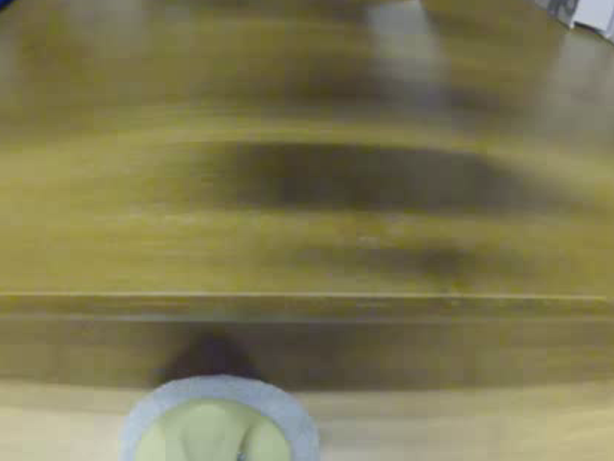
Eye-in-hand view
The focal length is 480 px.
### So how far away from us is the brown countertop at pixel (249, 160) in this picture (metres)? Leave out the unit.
0.124

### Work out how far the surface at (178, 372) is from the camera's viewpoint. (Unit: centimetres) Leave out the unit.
19.0

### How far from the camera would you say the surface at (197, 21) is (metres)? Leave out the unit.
0.183

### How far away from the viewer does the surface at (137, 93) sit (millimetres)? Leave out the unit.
144

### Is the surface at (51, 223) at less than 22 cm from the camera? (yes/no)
yes

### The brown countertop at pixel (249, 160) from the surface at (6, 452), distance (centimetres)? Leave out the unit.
17.6

